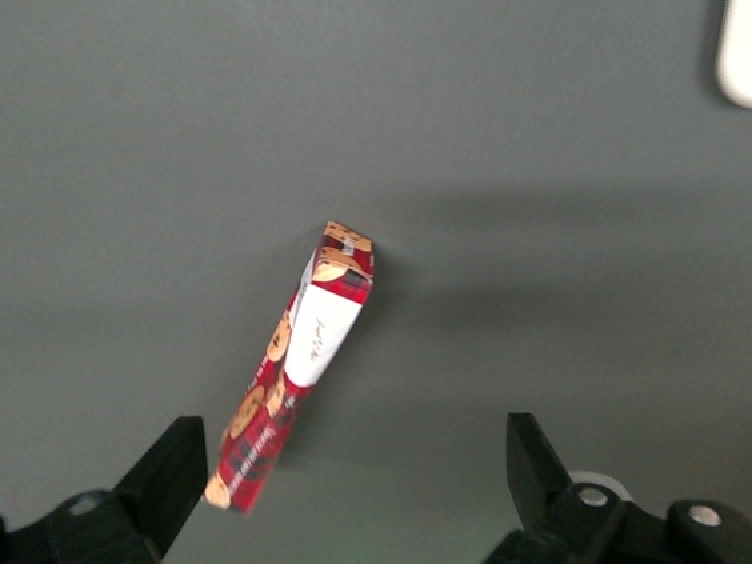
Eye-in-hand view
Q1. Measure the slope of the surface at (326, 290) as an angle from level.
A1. 13°.

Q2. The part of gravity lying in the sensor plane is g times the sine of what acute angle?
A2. 22°.

